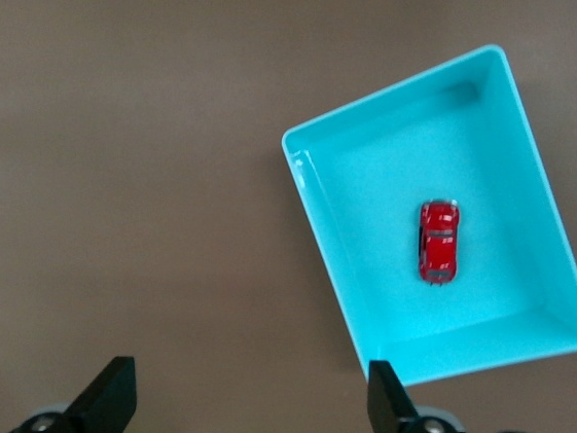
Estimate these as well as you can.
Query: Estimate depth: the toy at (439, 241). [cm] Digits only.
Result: 48.8
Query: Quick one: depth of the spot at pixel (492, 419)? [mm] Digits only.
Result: 534
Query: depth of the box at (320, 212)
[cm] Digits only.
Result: 51.0
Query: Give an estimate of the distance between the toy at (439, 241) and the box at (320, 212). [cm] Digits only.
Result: 15.0
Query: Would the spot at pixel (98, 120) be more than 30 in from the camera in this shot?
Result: No
